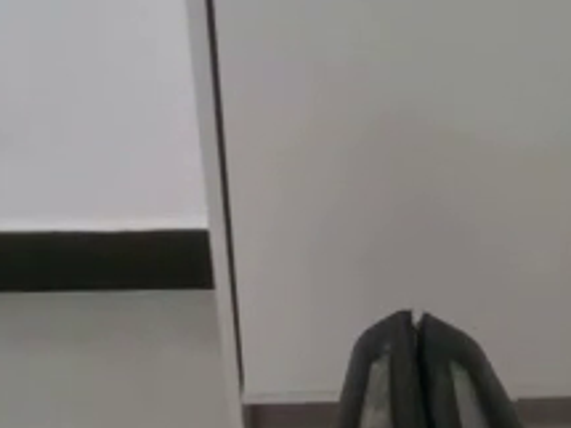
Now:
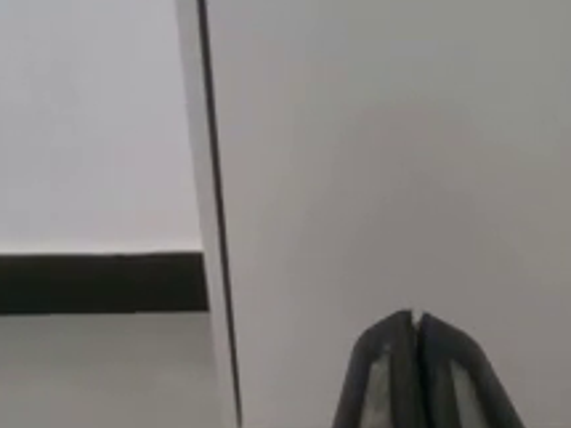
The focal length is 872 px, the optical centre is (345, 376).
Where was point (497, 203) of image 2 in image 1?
[489, 170]
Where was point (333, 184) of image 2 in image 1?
[332, 151]
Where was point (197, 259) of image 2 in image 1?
[203, 236]
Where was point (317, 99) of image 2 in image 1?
[317, 68]
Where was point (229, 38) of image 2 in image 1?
[235, 9]
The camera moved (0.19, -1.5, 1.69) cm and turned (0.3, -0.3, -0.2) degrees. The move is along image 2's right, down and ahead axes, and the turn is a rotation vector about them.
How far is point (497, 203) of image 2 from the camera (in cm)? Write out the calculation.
In image 1: (489, 170)
Lens distortion: small
Without the rotation = (489, 170) rotated by (-0.3, 0.3, 0.2) degrees = (494, 175)
Shift in y = 175 - 203 = -28 px
Pixels from centre = 175 - 376 = -201 px
Depth = (focal length * move down - pixels from centre * move ahead) / shift = (872 * (-1.5) - (-201) * 1.69) / (-28) = (-1308 - (-339.69)) / (-28) = -968.31 / (-28) = 34.6 cm
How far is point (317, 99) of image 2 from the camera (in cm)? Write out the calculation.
In image 1: (317, 68)
Lens distortion: small
Without the rotation = (317, 68) rotated by (-0.3, 0.3, 0.2) degrees = (323, 73)
Shift in y = 73 - 99 = -26 px
Pixels from centre = 73 - 376 = -303 px
Depth = (focal length * move down - pixels from centre * move ahead) / shift = (872 * (-1.5) - (-303) * 1.69) / (-26) = (-1308 - (-512.07)) / (-26) = -795.93 / (-26) = 30.6 cm
